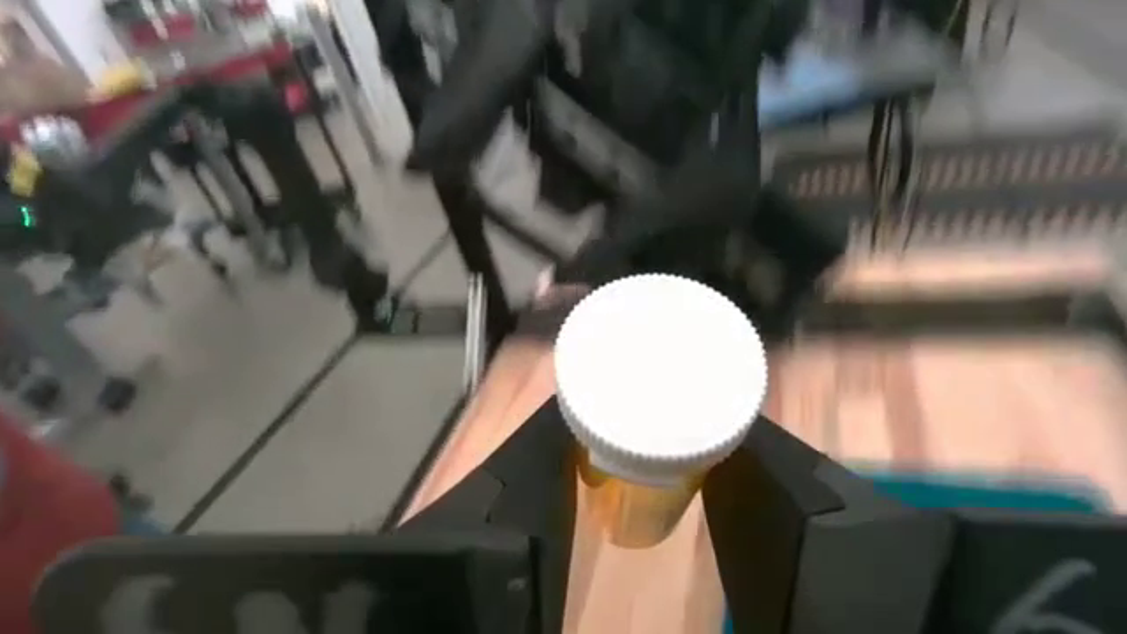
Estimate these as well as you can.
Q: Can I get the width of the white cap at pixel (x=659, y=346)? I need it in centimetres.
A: approximately 2.6 centimetres
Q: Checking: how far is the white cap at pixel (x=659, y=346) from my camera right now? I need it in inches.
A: approximately 2.7 inches
